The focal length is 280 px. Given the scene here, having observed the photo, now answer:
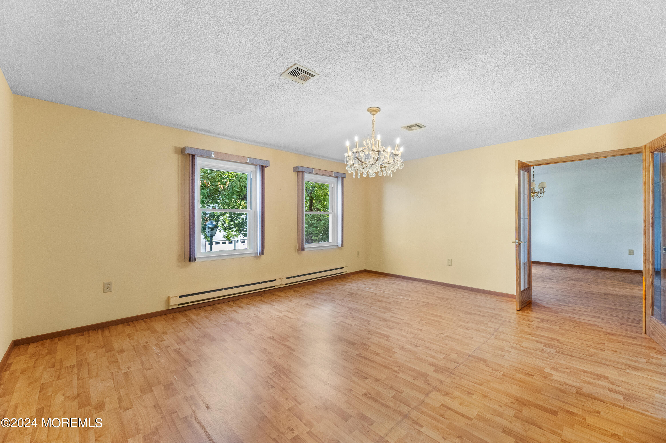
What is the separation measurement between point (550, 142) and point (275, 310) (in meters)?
4.83

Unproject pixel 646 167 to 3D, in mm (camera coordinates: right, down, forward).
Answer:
(3593, -613, 3152)

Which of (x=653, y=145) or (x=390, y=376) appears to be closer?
(x=390, y=376)

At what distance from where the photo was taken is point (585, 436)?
1.63m

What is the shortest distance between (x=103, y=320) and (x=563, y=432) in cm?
448

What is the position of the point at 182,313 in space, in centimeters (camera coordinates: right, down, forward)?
(-210, 129, 385)

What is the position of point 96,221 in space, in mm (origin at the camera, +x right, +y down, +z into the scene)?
(-2827, 0, 3297)

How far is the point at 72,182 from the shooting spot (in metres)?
3.14

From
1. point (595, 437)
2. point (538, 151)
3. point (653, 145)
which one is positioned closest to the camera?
point (595, 437)

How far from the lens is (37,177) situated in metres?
2.95

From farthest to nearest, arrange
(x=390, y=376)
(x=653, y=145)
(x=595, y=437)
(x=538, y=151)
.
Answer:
(x=538, y=151) > (x=653, y=145) > (x=390, y=376) > (x=595, y=437)

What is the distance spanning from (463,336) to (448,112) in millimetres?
2620

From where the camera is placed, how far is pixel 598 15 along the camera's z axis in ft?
5.76

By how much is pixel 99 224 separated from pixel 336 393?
335cm

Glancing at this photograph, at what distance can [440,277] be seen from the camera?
216 inches

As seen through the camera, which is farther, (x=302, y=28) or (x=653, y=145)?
(x=653, y=145)

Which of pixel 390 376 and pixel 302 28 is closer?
pixel 302 28

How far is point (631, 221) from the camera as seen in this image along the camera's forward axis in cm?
675

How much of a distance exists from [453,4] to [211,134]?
3.65m

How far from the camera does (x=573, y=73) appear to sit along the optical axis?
242 cm

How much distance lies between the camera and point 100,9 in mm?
1715

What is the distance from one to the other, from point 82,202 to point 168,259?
1165mm

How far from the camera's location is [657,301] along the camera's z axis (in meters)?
3.01
